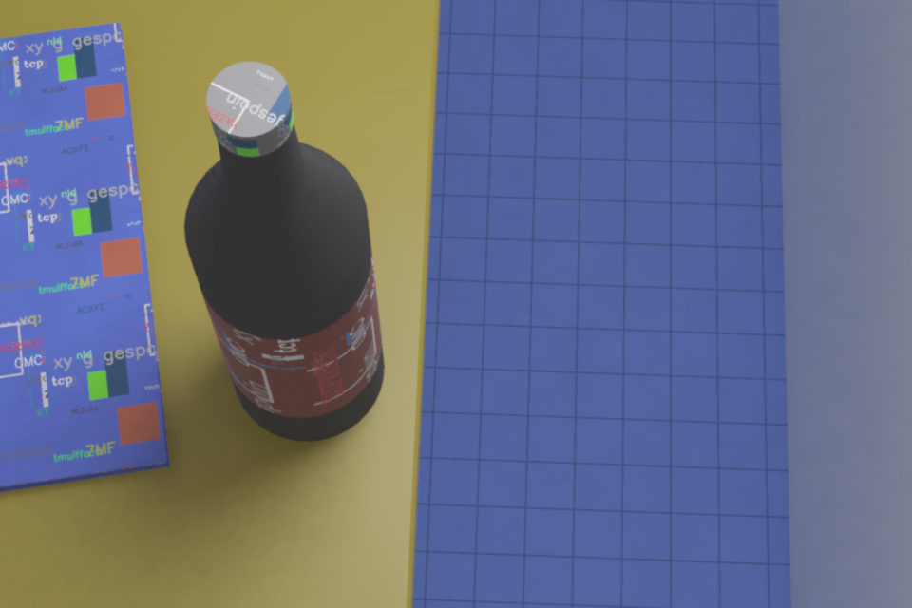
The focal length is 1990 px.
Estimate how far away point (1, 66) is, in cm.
104.3
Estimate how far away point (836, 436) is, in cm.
169.8
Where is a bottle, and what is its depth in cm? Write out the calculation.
Location: (285, 264)
Endpoints: (191, 261), (369, 240)
Apparent size = sqrt((369 - 191)^2 + (261 - 240)^2) = 179 px
Real size: about 7.3 cm
Depth = focal length * real size / apparent size = 1990 * 7.3 / 179 = 81.2 cm
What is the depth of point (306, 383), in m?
0.90
